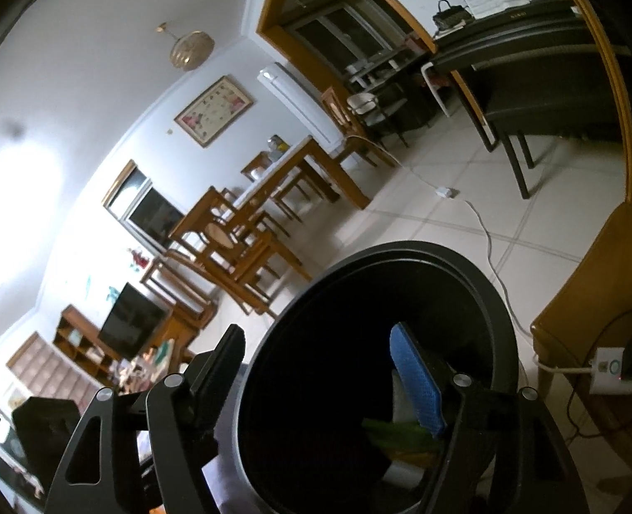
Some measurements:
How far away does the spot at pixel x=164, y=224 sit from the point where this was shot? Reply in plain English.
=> The scene depth at the spot at pixel x=164, y=224 is 10.8 feet.
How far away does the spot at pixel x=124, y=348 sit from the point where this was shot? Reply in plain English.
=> The scene depth at the spot at pixel x=124, y=348 is 9.8 feet.
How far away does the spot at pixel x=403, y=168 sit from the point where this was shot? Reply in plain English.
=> The scene depth at the spot at pixel x=403, y=168 is 7.2 feet.
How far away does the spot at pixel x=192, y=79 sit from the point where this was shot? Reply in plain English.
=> The scene depth at the spot at pixel x=192, y=79 is 9.1 feet.
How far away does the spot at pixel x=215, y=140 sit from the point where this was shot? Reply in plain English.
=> The scene depth at the spot at pixel x=215, y=140 is 10.4 feet.
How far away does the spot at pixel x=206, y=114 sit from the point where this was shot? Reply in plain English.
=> The scene depth at the spot at pixel x=206, y=114 is 9.9 feet.
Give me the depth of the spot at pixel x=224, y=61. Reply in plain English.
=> From where the picture was taken, the spot at pixel x=224, y=61 is about 9.4 feet away.
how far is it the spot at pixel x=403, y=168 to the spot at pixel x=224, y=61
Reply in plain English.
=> Measured point to point, the spot at pixel x=403, y=168 and the spot at pixel x=224, y=61 are 10.2 feet apart.
